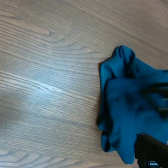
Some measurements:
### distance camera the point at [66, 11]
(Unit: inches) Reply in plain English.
Along the camera's viewing axis, the point at [66, 11] is 14.7 inches out.

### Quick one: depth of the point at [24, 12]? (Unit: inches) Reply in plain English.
Measured from the camera, the point at [24, 12] is 12.9 inches away.

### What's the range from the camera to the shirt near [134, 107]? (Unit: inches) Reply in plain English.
The estimated depth of the shirt near [134, 107] from the camera is 15.4 inches.

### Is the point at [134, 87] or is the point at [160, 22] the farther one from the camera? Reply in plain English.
Measured from the camera, the farther of the point at [134, 87] and the point at [160, 22] is the point at [160, 22].

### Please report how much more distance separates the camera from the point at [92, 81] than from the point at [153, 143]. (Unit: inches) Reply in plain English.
The depth of the point at [92, 81] exceeds that of the point at [153, 143] by 12.7 inches.

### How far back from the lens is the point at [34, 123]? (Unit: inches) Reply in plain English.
The point at [34, 123] is at a depth of 13.1 inches.

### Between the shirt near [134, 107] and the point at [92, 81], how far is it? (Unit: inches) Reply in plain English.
Going straight from the point at [92, 81] to the shirt near [134, 107] covers 4.7 inches.

